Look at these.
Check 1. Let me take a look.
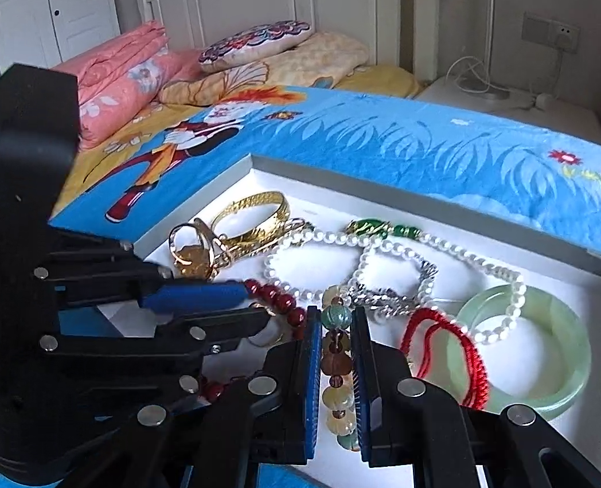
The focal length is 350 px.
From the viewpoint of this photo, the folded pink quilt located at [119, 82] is 36.3 inches away.
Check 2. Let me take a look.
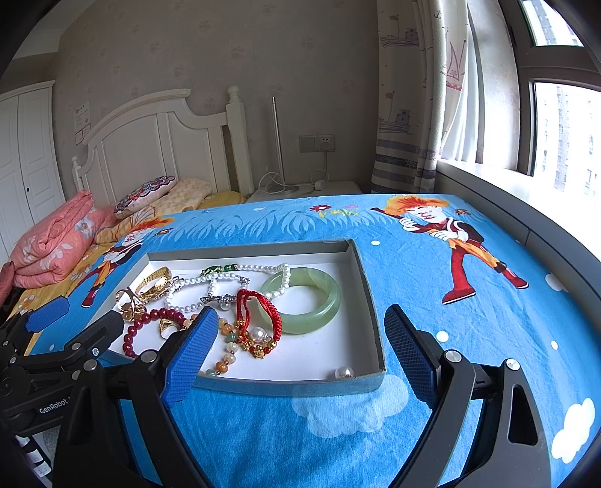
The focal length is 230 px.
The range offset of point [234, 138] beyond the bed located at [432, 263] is 29.9 inches.
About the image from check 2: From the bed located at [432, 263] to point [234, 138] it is 41.9 inches.
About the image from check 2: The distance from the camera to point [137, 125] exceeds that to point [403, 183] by 7.4 inches.
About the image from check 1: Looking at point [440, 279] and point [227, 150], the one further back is point [227, 150].
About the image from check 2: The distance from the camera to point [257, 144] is 41.9 inches.
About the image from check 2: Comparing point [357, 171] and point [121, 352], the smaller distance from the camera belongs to point [121, 352].
